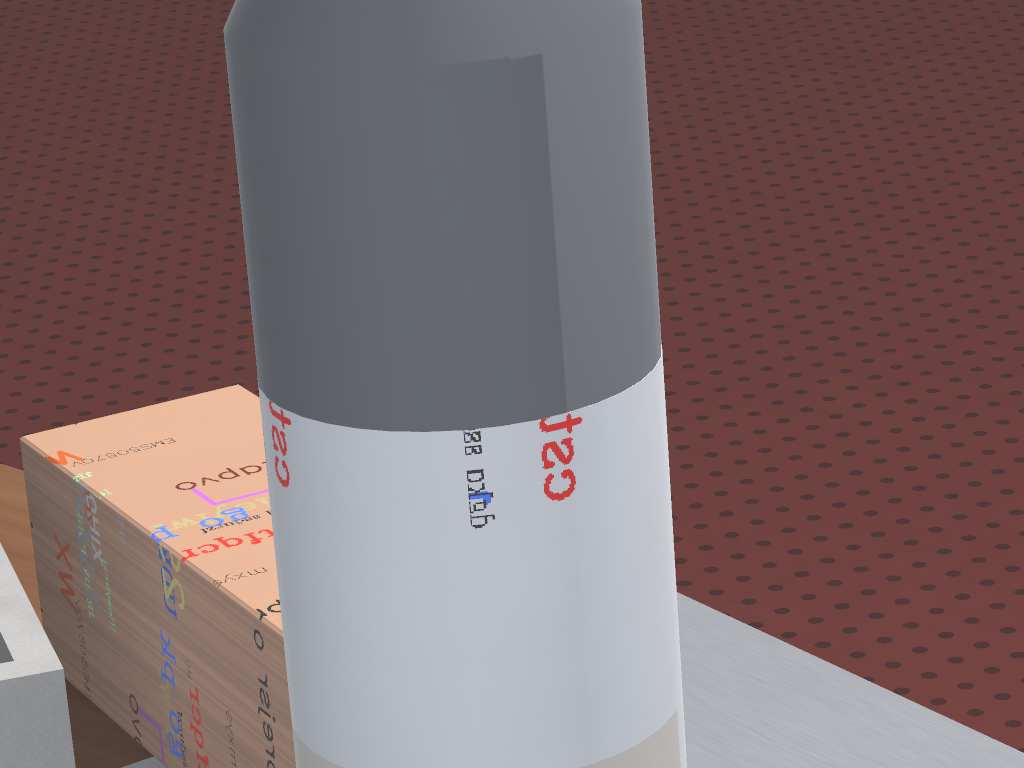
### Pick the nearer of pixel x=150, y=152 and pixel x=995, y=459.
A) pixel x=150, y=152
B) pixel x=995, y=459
B)

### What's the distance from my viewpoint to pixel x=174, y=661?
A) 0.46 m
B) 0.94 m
B)

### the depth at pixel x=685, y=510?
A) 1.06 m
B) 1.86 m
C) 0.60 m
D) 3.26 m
D)

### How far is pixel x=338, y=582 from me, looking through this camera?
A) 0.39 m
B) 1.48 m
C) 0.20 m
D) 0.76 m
D)

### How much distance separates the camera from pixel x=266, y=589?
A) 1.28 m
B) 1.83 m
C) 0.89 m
C)

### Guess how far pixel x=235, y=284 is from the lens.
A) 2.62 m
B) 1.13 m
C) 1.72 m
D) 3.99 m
D)

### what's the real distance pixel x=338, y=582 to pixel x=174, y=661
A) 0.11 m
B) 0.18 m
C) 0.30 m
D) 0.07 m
B)

